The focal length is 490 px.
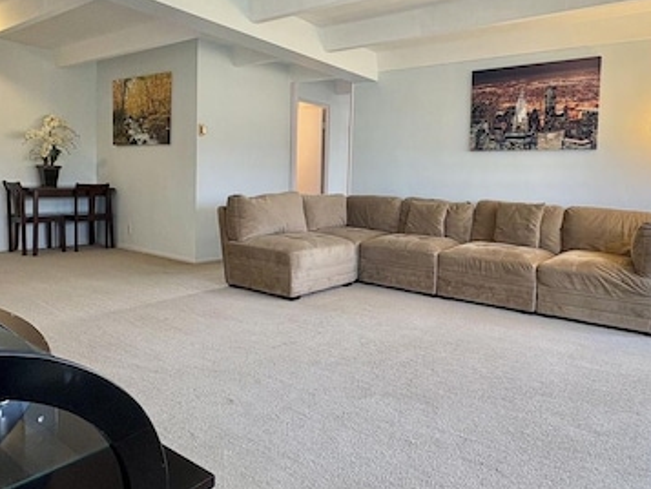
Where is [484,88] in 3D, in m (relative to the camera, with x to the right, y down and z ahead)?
(1.64, -1.60, 4.74)

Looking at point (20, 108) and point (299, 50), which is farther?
point (20, 108)

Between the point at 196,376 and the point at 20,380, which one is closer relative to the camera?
the point at 20,380

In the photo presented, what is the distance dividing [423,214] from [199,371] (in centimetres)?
291

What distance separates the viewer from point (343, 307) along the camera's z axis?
3.92m

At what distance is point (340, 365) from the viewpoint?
2.73 metres

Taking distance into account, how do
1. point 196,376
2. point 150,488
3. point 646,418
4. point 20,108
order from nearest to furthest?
1. point 150,488
2. point 646,418
3. point 196,376
4. point 20,108

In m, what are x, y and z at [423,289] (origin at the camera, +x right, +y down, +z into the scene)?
(0.89, 0.39, 4.27)

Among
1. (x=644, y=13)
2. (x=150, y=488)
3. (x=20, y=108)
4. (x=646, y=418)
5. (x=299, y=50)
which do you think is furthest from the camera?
(x=20, y=108)

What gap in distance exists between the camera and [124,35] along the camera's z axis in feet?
18.3

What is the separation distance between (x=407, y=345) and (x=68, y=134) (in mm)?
5761

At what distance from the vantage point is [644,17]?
3.72m

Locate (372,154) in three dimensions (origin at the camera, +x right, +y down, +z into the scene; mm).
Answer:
(603, -1097, 5792)

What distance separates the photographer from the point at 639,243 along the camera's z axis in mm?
3163

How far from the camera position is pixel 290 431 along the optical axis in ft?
6.80

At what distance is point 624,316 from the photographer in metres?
3.20

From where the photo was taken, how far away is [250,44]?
4386mm

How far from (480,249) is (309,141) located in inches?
191

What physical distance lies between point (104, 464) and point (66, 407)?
0.41 metres

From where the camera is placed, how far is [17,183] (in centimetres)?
635

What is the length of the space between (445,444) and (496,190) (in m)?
3.39

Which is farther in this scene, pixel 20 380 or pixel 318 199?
pixel 318 199

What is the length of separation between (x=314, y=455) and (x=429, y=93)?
4.29 metres
